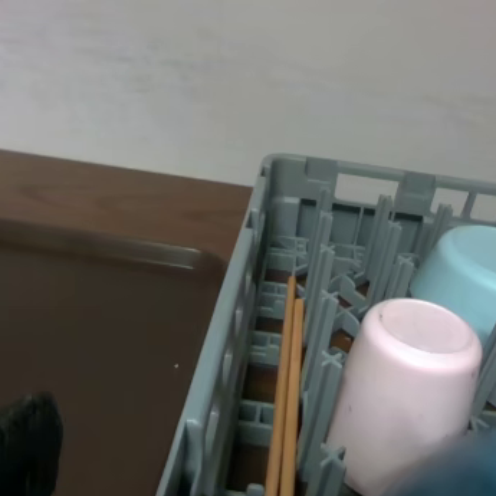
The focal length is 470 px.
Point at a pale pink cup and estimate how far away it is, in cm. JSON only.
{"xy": [407, 388], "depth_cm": 20.6}
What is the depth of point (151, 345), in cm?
34.5
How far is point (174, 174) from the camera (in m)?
0.629
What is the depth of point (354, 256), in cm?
45.9
